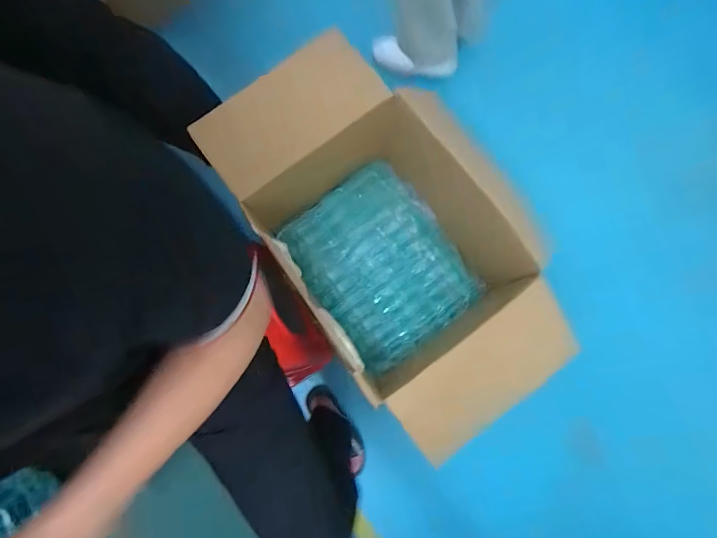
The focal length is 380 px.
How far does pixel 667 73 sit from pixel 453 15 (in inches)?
36.80

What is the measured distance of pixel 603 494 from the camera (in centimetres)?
130.6

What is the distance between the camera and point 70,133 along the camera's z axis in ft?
2.506

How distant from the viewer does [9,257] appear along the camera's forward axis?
793 millimetres

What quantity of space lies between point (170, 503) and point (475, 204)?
5.574 feet

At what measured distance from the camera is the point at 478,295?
3.391 ft

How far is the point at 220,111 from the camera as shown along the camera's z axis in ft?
2.662

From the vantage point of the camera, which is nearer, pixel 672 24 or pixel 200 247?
pixel 200 247

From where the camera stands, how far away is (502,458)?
1.559 m

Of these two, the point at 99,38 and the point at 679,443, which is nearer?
the point at 99,38

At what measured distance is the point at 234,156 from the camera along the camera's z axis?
2.766 feet

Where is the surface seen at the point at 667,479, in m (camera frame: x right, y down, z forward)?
(1.039, 0.707, 1.257)

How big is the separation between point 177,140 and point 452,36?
1102 millimetres

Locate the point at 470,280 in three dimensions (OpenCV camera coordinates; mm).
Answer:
(310, 32, 1038)

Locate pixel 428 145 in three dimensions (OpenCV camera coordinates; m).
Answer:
(0.175, -0.307, 0.936)

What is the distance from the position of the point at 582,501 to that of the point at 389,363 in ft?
3.194

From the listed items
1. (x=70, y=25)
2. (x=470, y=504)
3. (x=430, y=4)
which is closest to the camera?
(x=70, y=25)

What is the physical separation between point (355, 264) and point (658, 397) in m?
1.339

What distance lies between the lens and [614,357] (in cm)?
161.1

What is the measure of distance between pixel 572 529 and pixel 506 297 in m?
1.050

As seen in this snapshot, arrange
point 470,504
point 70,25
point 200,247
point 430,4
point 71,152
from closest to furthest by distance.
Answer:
point 70,25 → point 71,152 → point 200,247 → point 430,4 → point 470,504

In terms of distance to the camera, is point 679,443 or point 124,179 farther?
point 679,443

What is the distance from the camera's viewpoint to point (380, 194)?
1.017 metres
